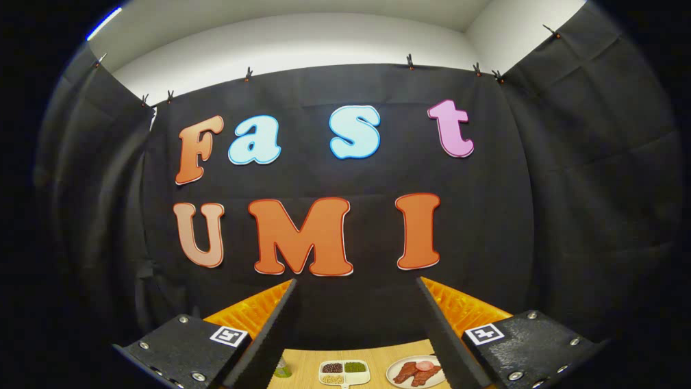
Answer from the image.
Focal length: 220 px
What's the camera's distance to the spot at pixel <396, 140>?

Approximately 75.0cm.

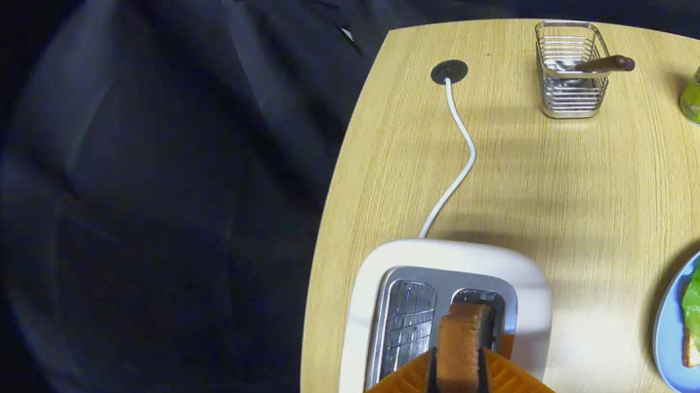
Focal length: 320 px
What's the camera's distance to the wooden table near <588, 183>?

Approximately 27.5cm.

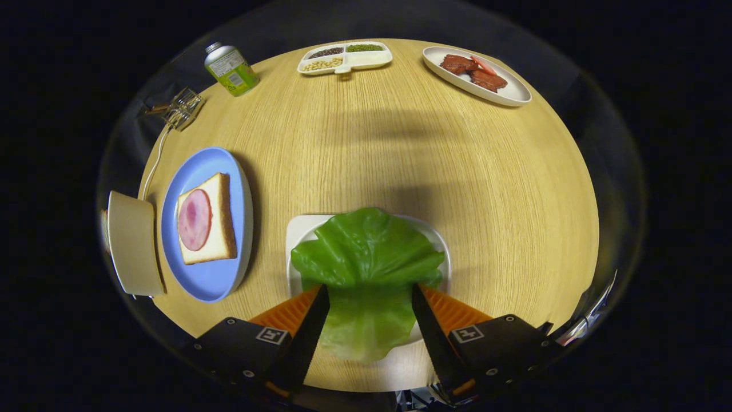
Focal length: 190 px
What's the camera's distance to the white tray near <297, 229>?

Approximately 15.7cm.

